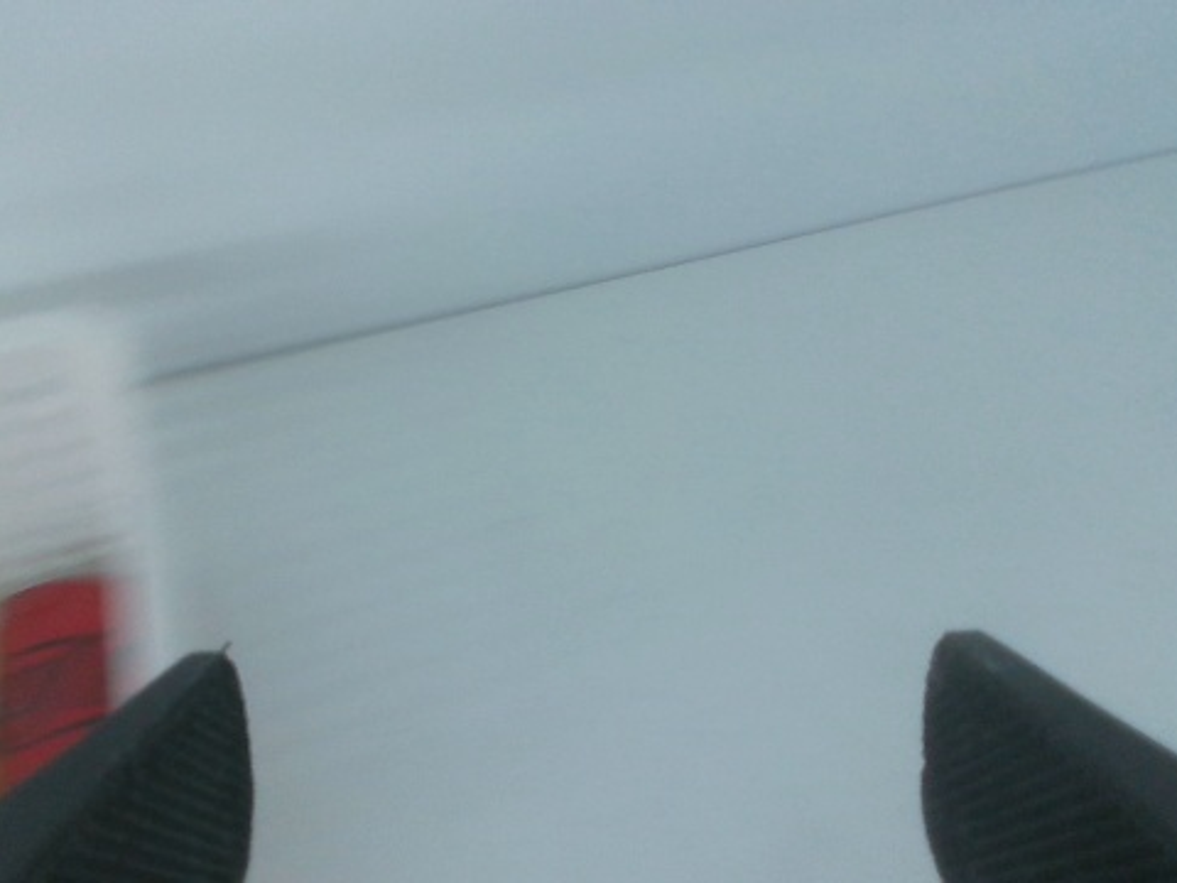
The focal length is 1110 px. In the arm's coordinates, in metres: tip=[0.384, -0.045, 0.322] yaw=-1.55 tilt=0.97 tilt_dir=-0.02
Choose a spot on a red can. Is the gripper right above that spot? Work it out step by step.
Red can: pixel (52, 668)
Where the gripper would land: below the picture
Error right in the picture ≈ -0.174 m
Error up in the picture ≈ 0.124 m
Picture right, in the arm's axes = (cos(yaw), sin(yaw)) = (cos(-1.55), sin(-1.55)) = (0.021, -1.000)
Picture up, in the arm's axes = (-sin(yaw), cos(yaw)) = (1.000, 0.021)
Move = error right × picture right + error up × picture up = -0.174 × (0.021, -1.000) + 0.124 × (1.000, 0.021) = (0.120, 0.177) m
New position = tip + move = (0.384, -0.045) + (0.120, 0.177) = (0.504, 0.132) m
Distance to move = √(0.120² + 0.177²) = 0.214 m
Lined up (within 0.02 m)? 0.214 ≥ 0.02, so no
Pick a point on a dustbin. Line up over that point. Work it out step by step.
Dustbin: pixel (33, 467)
Where the gripper would land: below the picture
Error right in the picture ≈ -0.177 m
Error up in the picture ≈ 0.180 m
Picture right, in the arm's axes = (cos(yaw), sin(yaw)) = (cos(-1.55), sin(-1.55)) = (0.021, -1.000)
Picture up, in the arm's axes = (-sin(yaw), cos(yaw)) = (1.000, 0.021)
Move = error right × picture right + error up × picture up = -0.177 × (0.021, -1.000) + 0.180 × (1.000, 0.021) = (0.176, 0.181) m
New position = tip + move = (0.384, -0.045) + (0.176, 0.181) = (0.560, 0.136) m
Distance to move = √(0.176² + 0.181²) = 0.252 m
Lined up to begin with (within 0.02 m)? 0.252 ≥ 0.02, so no
